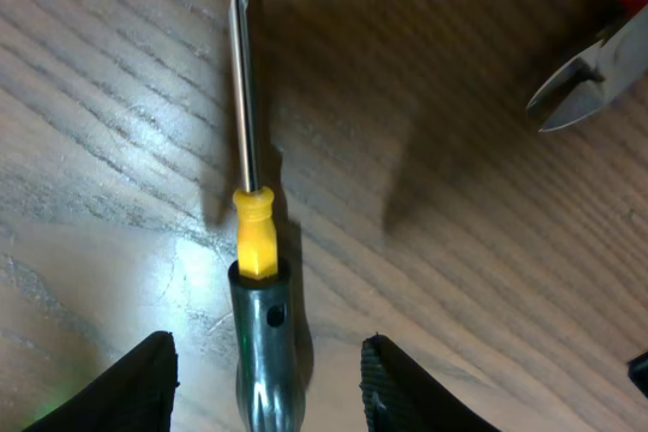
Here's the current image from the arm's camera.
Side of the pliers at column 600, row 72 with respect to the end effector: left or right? right
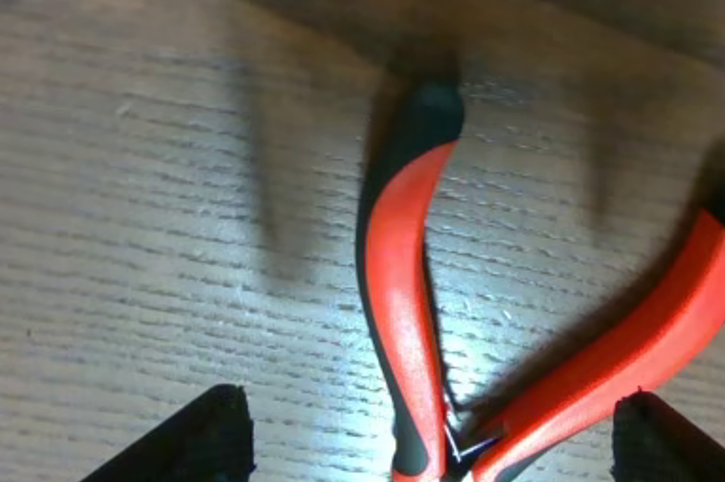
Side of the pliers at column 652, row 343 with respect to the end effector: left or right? right
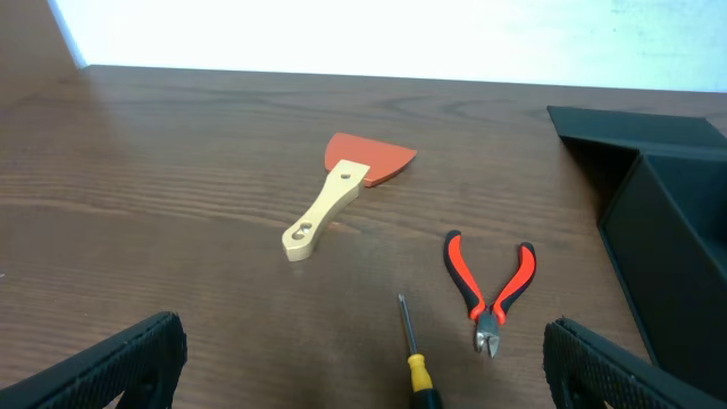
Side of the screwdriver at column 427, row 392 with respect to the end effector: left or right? right
